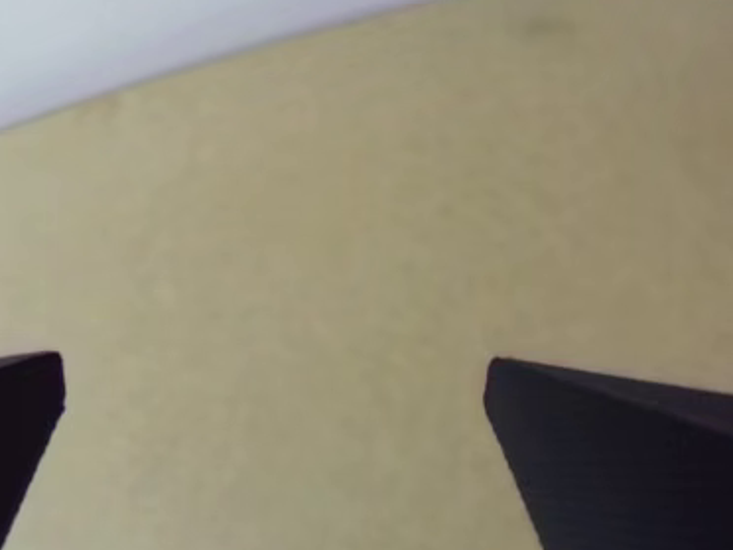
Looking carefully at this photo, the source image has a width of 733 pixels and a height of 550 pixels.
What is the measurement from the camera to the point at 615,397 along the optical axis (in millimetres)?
77

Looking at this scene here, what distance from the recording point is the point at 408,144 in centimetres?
35.5

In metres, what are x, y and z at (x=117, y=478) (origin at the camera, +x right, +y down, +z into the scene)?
(-0.124, 0.107, 0.320)

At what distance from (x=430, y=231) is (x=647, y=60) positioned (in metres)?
0.152

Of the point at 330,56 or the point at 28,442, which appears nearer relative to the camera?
the point at 28,442

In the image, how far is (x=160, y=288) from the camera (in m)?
0.363

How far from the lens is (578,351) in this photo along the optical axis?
0.937 ft

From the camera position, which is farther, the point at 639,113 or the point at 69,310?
the point at 69,310

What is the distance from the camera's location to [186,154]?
39.9 centimetres

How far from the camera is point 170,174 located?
1.298 ft

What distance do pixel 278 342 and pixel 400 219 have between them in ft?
0.280

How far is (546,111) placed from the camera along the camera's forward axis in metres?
0.338

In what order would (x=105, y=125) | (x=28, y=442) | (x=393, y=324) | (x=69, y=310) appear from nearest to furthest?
(x=28, y=442), (x=393, y=324), (x=69, y=310), (x=105, y=125)

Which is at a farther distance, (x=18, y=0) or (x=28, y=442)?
(x=18, y=0)

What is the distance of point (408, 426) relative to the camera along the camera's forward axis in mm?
293

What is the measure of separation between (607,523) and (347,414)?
9.15 inches

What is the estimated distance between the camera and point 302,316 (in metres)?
0.331

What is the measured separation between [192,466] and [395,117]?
0.212 meters

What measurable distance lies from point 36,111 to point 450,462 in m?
0.419

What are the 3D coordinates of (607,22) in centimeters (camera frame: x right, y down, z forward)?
(14.0, -13.8, 34.8)

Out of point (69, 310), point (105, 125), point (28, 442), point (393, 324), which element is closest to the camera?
point (28, 442)

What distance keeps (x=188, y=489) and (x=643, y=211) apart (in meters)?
0.252

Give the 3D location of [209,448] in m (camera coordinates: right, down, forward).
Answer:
(-0.074, 0.085, 0.315)
